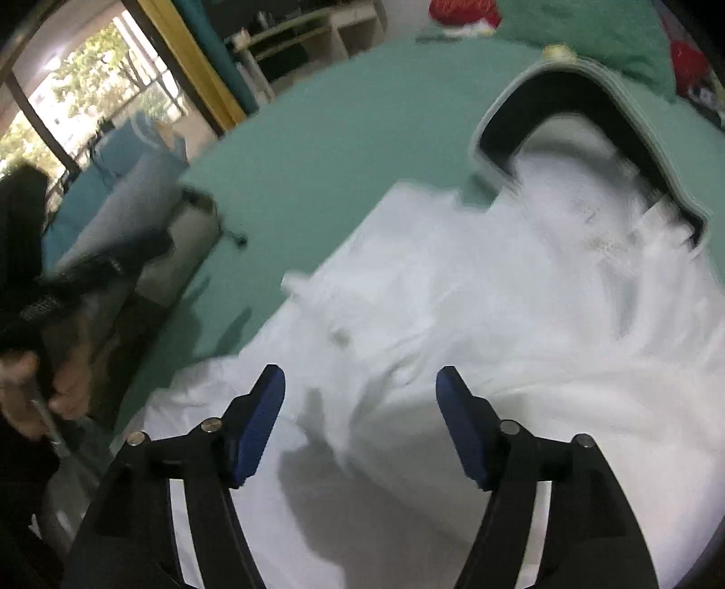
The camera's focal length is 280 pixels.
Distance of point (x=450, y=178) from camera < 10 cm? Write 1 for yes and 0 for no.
0

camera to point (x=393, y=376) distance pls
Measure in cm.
I'd say 15.6 cm.

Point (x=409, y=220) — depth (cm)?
20.0 cm or so.

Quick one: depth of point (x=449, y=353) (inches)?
The depth is 5.9 in.

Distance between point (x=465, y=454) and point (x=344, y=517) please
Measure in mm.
I'd say 97 mm.

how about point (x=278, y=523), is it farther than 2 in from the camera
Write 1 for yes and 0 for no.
1

